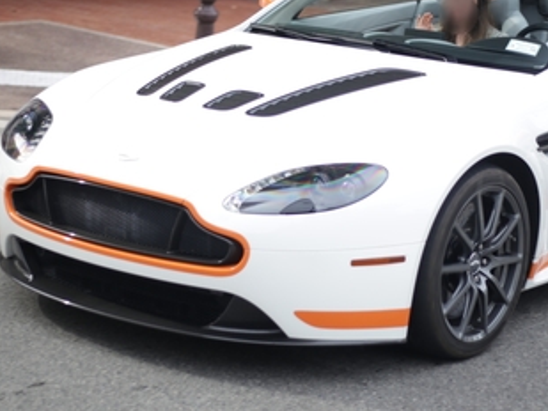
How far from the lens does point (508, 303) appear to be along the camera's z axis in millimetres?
5824

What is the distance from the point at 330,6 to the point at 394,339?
2.18m

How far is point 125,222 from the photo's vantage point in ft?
17.4

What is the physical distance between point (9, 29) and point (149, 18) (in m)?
1.94

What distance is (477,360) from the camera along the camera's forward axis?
569cm

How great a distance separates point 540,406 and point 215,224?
1289 mm

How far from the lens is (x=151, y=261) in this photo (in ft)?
17.1

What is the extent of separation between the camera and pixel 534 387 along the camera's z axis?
17.8 feet

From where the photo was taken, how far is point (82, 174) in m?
5.38

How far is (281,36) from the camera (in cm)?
675

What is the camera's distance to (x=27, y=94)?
36.8 feet

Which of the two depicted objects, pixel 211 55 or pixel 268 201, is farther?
pixel 211 55

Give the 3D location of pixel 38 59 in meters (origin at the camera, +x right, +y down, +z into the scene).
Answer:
(-1.95, -1.21, 12.65)

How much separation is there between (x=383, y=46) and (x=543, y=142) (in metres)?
0.91

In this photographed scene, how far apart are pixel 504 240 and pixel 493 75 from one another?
756mm

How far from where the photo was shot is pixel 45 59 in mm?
12683

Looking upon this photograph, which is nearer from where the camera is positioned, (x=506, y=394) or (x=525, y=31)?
(x=506, y=394)

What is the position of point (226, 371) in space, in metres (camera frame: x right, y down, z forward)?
(-0.17, 0.59, 5.40)

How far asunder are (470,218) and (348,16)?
1.67 m

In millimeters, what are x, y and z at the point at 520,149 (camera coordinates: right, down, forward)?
(931, -211, 5721)
